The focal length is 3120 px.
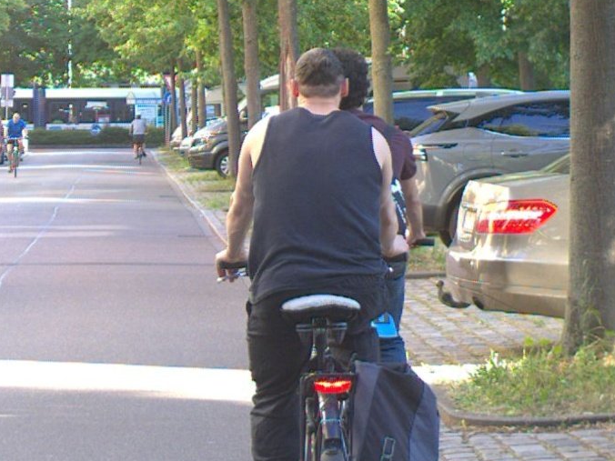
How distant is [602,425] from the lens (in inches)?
578

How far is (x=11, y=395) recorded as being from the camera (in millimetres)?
17082

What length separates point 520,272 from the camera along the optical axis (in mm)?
18260

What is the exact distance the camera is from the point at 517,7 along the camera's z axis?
60990mm

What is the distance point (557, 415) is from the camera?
49.2 feet

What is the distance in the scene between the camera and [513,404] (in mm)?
15346

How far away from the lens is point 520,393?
611 inches

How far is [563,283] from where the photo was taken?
18230 millimetres
